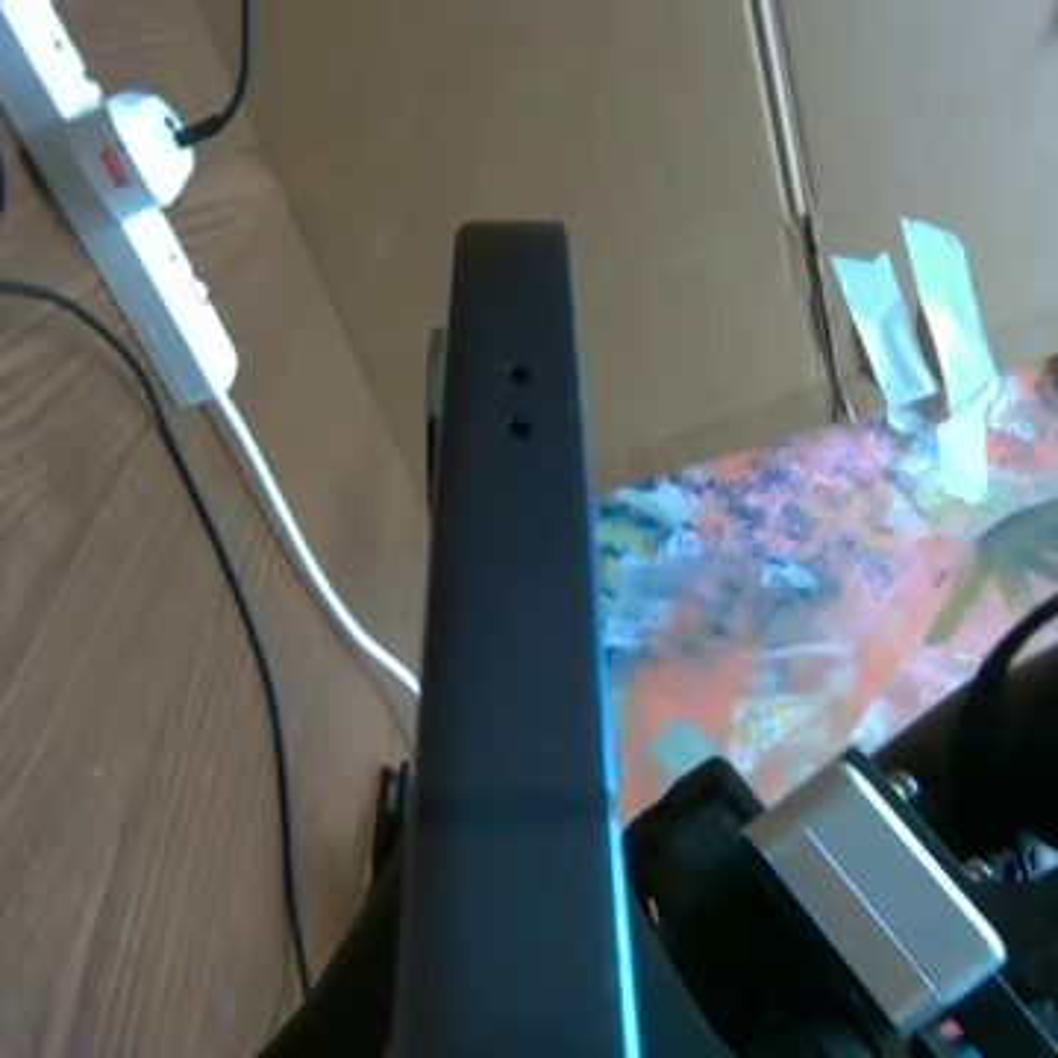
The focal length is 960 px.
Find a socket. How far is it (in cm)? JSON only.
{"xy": [110, 157], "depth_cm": 43.7}
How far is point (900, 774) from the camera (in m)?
0.26
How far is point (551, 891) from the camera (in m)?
0.07
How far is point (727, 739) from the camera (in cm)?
122.4
